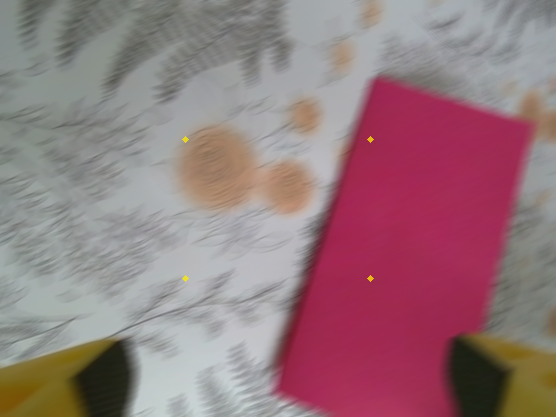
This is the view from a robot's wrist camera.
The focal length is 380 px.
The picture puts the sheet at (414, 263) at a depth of 21 cm.
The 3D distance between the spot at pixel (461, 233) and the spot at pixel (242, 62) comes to 15 cm.
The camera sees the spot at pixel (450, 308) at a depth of 20 cm.
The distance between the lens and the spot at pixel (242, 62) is 18 cm.
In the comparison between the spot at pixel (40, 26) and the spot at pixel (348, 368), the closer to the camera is the spot at pixel (40, 26).
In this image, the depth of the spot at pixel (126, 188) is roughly 16 cm.
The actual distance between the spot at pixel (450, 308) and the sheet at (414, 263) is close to 3 cm.
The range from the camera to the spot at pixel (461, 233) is 21 cm.
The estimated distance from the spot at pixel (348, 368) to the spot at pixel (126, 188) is 14 cm.
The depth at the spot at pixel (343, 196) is 22 cm.
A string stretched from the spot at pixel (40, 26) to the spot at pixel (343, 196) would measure 16 cm.
